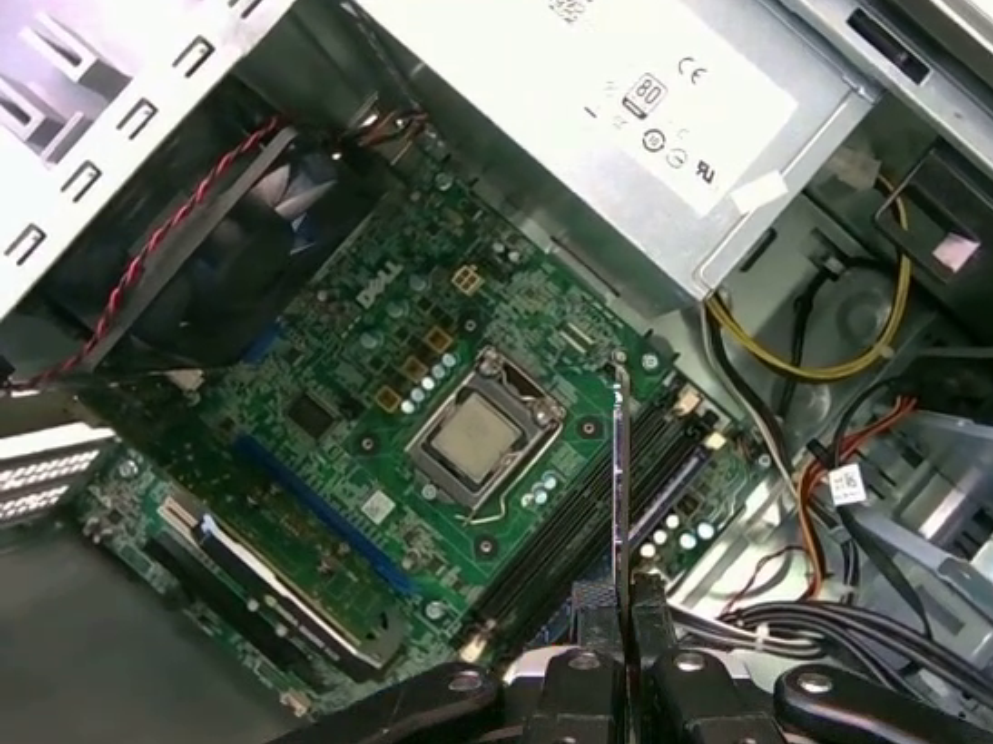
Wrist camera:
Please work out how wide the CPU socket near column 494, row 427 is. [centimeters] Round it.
7 cm

